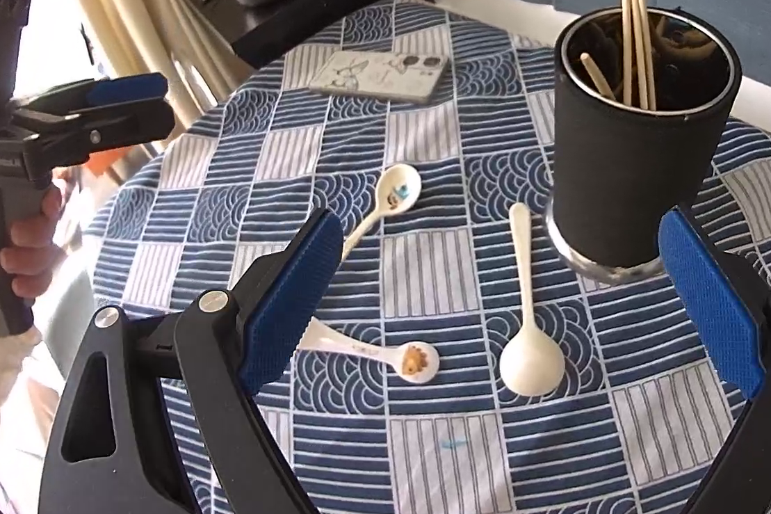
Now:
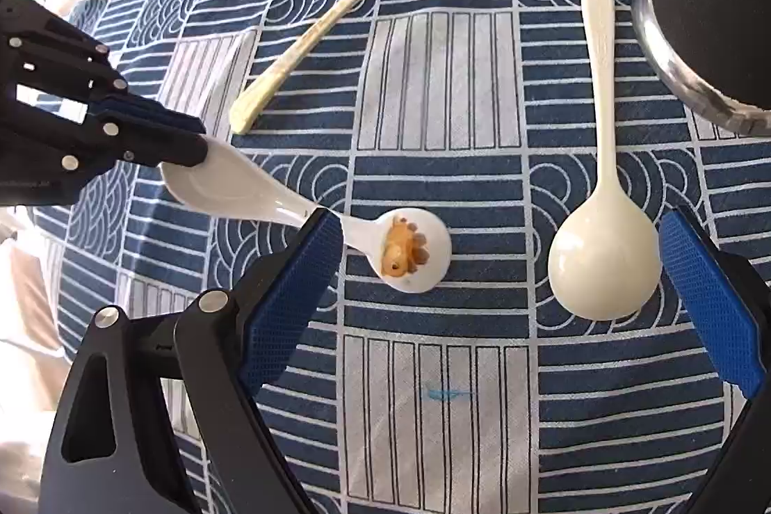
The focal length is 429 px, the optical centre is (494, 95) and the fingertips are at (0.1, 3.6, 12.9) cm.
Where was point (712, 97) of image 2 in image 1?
[593, 265]
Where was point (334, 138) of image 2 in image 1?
[369, 312]
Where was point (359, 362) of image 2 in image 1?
[400, 434]
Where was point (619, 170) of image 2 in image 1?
[536, 315]
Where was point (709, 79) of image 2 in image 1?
[590, 255]
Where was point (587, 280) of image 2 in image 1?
[523, 374]
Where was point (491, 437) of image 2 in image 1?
[481, 466]
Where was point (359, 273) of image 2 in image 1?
[395, 385]
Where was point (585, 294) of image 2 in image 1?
[523, 381]
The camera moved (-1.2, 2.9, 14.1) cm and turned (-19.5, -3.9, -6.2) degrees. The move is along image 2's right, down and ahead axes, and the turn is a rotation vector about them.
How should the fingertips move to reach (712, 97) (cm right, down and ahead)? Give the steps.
Same point in image 1: (593, 265)
Lens distortion: too large to triangulate
Estimated depth ≈ 17.0 cm
Right of the camera ≈ 9.5 cm
Down from the camera ≈ 0.1 cm
From the fingertips = (right, down, depth) - fingertips = (9.5, 0.1, 17.0) - (0.1, 3.6, 12.9) = (9.4, -3.5, 4.1) cm
Between the fingers? no
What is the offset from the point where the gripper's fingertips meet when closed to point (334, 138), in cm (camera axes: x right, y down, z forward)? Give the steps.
Same point in image 1: (369, 312)
Lens distortion: too large to triangulate
Estimated depth ≈ 18.3 cm
Right of the camera ≈ -7.2 cm
Down from the camera ≈ 1.9 cm
From the fingertips = (right, down, depth) - fingertips = (-7.2, 1.9, 18.3) - (0.1, 3.6, 12.9) = (-7.3, -1.7, 5.4) cm
Between the fingers? no
